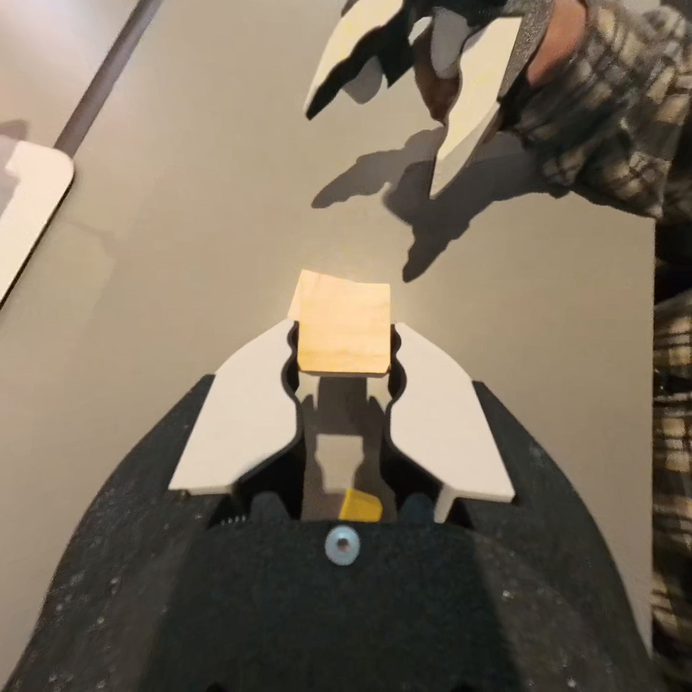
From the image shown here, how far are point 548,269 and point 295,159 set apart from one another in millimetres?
269

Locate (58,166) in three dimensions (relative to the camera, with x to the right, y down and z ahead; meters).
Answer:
(-0.280, -0.175, 0.283)

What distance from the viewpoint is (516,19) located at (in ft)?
0.511

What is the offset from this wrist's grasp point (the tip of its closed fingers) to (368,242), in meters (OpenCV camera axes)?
(0.022, -0.088, 0.132)

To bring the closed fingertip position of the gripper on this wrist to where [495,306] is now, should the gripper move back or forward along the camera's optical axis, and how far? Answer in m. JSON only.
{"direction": "forward", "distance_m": 0.120}

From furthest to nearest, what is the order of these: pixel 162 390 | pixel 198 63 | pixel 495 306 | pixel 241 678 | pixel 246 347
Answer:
pixel 198 63 → pixel 495 306 → pixel 162 390 → pixel 246 347 → pixel 241 678

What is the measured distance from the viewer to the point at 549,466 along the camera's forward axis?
0.221 ft

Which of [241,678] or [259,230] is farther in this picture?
[259,230]

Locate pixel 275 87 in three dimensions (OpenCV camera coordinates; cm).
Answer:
(-7.6, -28.0, 31.4)

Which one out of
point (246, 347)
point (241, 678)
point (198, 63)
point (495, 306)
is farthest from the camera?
point (198, 63)

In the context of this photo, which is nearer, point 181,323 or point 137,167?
point 181,323

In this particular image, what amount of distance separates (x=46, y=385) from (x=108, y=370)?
1.97 inches

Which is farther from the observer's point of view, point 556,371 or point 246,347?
point 556,371

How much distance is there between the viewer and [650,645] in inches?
8.15

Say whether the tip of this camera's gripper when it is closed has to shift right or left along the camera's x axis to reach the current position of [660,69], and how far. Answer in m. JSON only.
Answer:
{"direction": "right", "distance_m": 0.236}

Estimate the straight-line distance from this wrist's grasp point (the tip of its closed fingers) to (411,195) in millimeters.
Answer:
210

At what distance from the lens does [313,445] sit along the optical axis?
23.5 centimetres

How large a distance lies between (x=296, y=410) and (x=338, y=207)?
0.835ft

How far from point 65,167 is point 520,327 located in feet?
1.504

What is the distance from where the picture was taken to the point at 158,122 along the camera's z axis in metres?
0.301

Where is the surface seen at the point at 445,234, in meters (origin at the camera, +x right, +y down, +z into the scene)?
(0.096, -0.107, 0.279)

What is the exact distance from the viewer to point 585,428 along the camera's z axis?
0.242 m

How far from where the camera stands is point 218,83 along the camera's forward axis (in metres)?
0.313

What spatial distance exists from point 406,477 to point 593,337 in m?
0.282

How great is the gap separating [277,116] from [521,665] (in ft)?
1.313

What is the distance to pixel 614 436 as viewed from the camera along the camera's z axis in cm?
24.1

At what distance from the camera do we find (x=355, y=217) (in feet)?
0.922
